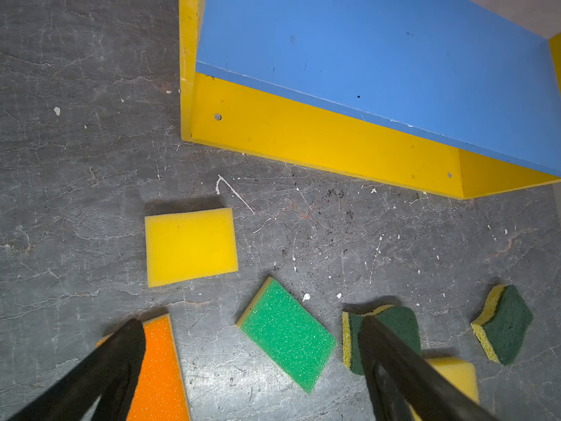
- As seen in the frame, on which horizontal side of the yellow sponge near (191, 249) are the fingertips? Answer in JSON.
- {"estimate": "right"}
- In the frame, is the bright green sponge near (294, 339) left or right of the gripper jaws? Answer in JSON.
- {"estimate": "right"}
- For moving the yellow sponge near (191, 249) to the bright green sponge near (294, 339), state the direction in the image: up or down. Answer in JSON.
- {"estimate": "down"}
